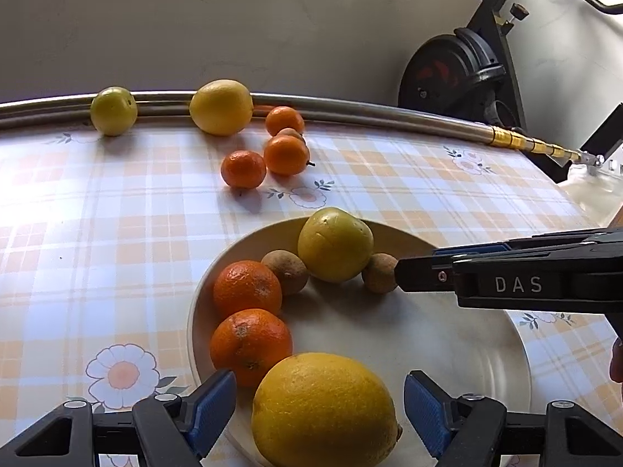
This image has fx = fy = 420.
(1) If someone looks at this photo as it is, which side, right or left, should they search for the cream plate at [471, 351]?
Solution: right
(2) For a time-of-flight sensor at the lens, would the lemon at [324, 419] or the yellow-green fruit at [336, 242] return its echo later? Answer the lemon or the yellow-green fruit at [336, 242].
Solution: the yellow-green fruit
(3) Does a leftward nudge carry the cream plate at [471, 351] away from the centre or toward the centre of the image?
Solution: toward the centre
